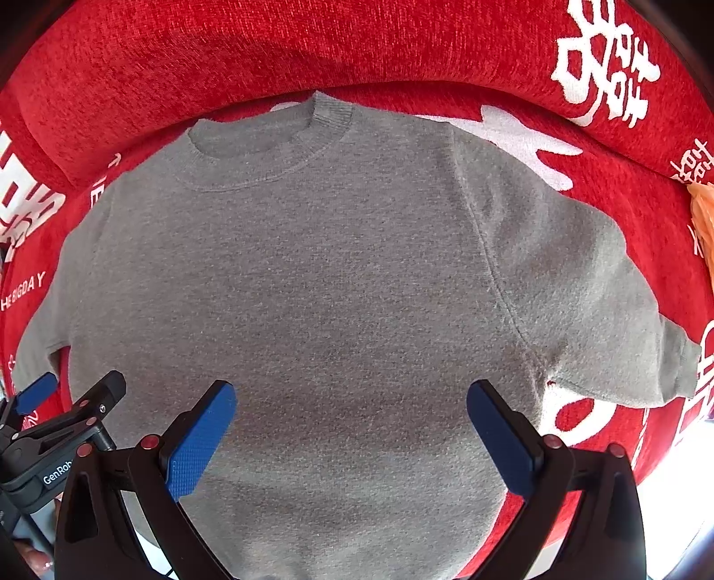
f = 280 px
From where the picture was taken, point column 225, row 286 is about 18.1 cm away.
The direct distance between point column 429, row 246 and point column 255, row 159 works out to 15.4 cm.
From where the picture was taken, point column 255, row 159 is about 19.2 cm away.
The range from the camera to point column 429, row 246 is 18.0 cm.
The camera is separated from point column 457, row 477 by 15.7 cm.
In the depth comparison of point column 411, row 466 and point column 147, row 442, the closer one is point column 147, row 442.
